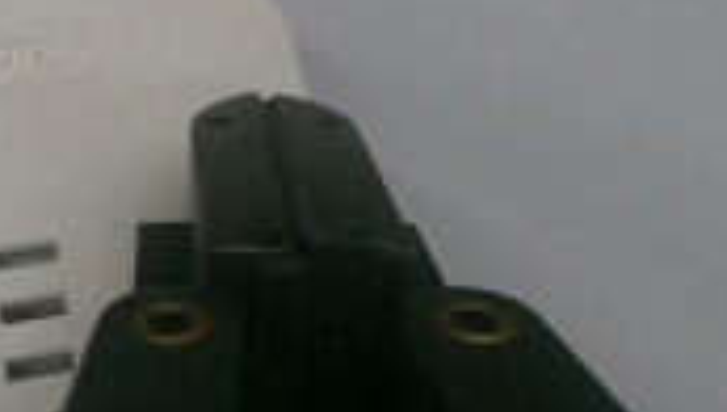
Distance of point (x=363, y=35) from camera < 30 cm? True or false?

True

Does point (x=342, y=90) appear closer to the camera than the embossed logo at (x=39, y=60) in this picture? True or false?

False

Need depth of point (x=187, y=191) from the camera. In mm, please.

109 mm

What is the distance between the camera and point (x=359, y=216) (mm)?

72 mm

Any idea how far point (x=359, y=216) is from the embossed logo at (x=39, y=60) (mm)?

58 mm

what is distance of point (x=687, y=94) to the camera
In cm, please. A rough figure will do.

18 cm

